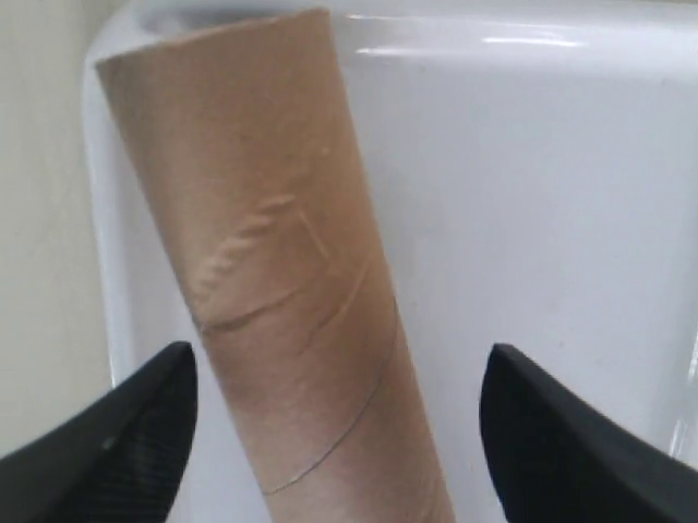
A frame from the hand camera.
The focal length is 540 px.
Question: Can the camera see the tube right now?
Answer: Yes

Question: Give the pixel coordinates of the tray.
Answer: x=536, y=218

Question: Is the camera closer to the spot at x=635, y=276 than to the spot at x=526, y=368?
Answer: No

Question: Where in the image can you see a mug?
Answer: I don't see a mug.

